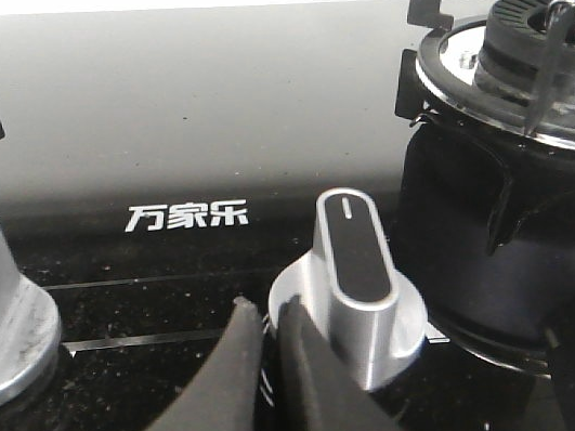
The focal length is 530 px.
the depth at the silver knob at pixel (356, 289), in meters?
0.129 m, roughly.
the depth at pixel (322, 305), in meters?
0.140 m, roughly.
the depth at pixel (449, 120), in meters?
0.274 m, roughly.
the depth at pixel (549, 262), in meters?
0.192 m, roughly.
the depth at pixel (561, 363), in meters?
0.160 m, roughly.
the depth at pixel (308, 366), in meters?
0.088 m, roughly.
